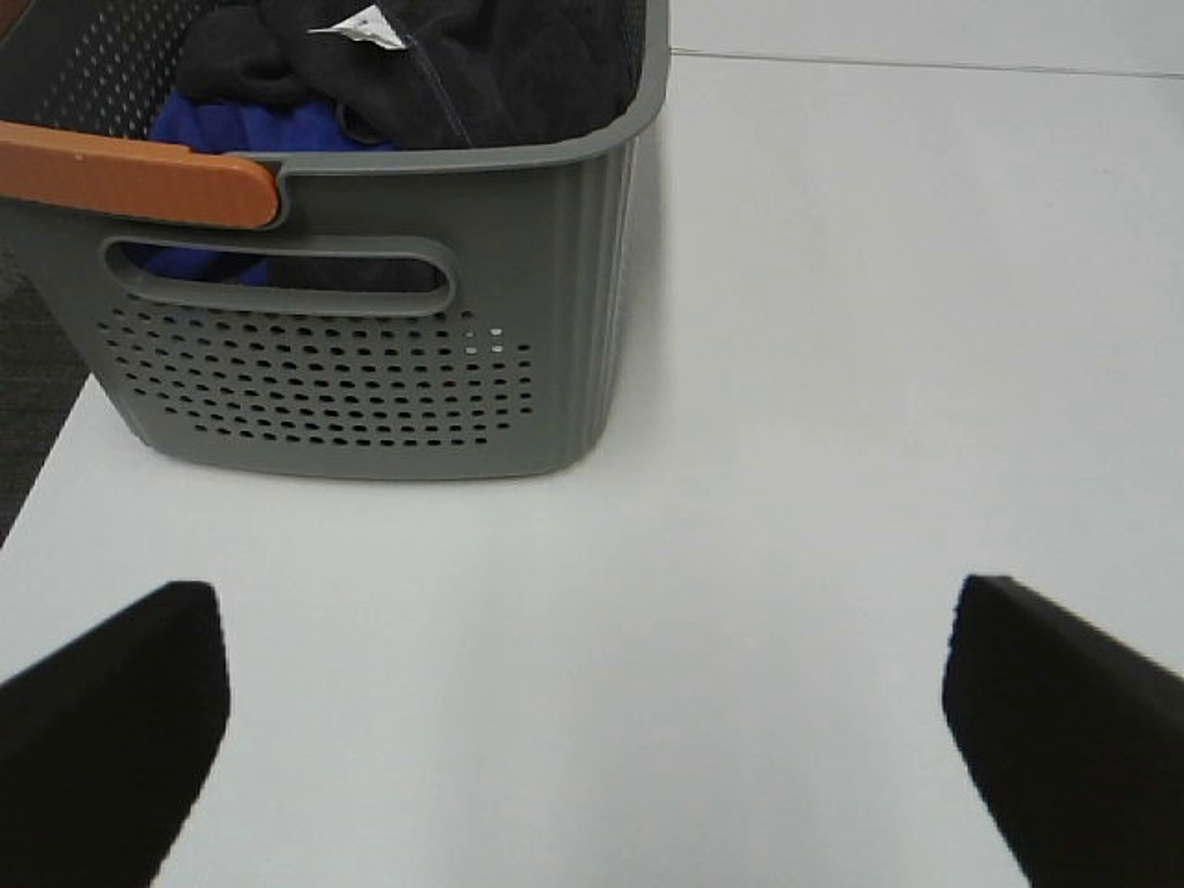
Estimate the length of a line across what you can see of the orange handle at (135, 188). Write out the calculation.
True span: about 2.5 cm
Edge pixels: (132, 218), (142, 141)
Span in pixels = sqrt((142 - 132)^2 + (218 - 141)^2) = 78 px
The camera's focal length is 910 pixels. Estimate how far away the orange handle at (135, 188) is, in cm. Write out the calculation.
Depth = focal length * true span / span in pixels = 910 * 2.5 / 78 = 29.2 cm
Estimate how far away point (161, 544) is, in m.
0.404
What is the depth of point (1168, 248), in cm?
55.3
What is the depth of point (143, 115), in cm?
46.0
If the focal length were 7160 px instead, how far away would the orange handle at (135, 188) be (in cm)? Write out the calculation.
Depth = focal length * true span / span in pixels = 7160 * 2.5 / 78 = 229.5 cm
